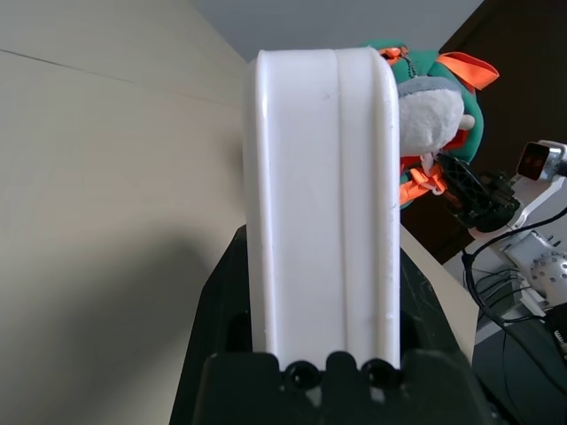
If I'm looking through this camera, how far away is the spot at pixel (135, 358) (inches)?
8.7 inches, roughly.
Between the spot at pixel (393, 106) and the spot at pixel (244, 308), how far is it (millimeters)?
I'd say 53 millimeters.
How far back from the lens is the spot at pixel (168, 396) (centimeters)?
Approximately 21.9 centimeters.
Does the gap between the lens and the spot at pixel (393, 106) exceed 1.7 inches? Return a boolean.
True
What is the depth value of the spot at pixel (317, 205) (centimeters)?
The depth is 6.9 centimeters.
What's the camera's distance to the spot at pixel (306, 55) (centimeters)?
Maybe 7.0 centimeters.
